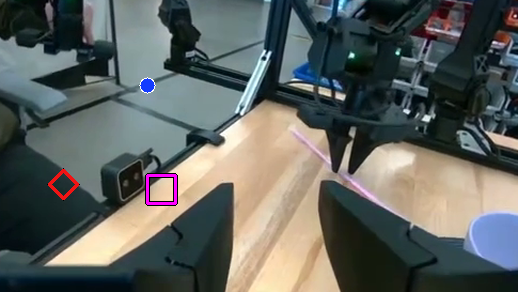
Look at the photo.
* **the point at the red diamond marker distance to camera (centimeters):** 74.9
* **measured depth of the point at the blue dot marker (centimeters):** 307.0
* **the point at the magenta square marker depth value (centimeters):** 45.8
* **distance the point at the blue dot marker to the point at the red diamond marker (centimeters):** 247.4
